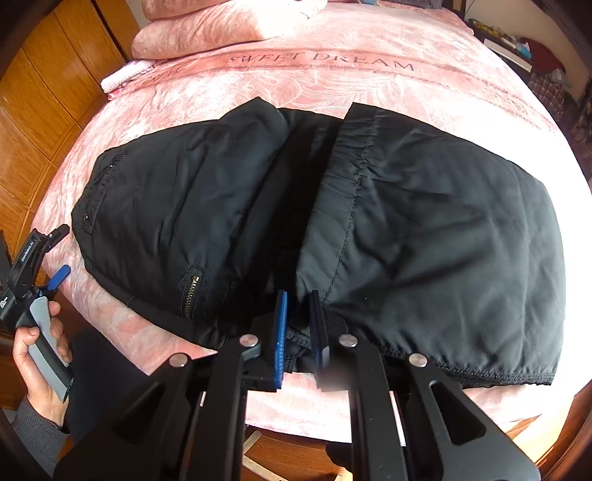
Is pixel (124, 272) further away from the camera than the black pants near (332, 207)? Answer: yes
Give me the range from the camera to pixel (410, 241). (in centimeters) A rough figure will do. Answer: 13 centimeters
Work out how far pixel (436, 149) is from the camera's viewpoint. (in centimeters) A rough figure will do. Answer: 15 centimeters
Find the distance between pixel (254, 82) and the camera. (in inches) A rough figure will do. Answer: 13 inches
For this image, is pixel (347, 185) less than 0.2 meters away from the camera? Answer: yes
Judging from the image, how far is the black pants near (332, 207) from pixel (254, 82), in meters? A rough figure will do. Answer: 0.33 meters
